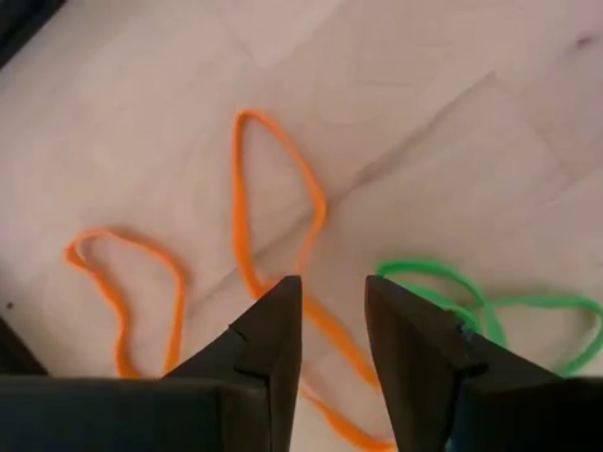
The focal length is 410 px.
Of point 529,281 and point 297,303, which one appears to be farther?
point 529,281

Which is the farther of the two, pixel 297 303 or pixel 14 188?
pixel 14 188

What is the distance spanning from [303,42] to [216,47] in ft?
0.098

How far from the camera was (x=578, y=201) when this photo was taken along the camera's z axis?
0.134 metres

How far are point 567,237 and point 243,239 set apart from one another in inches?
4.36

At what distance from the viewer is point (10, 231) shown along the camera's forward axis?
158 millimetres

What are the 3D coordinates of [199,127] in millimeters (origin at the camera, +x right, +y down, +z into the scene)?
(-36, -35, 143)

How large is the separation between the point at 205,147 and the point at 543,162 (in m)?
0.114

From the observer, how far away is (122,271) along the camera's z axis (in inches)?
6.10

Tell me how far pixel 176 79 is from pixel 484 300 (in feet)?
0.434

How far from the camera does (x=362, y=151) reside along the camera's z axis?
13.9cm

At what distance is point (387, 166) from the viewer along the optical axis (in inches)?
5.47

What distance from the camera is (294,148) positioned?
14.1cm

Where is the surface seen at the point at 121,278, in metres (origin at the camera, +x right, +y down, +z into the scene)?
(-0.070, 0.020, 0.156)

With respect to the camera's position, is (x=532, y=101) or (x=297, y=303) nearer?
(x=297, y=303)

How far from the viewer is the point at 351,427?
0.153 metres

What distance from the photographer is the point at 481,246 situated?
140mm

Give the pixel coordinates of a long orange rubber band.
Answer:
[268,188]
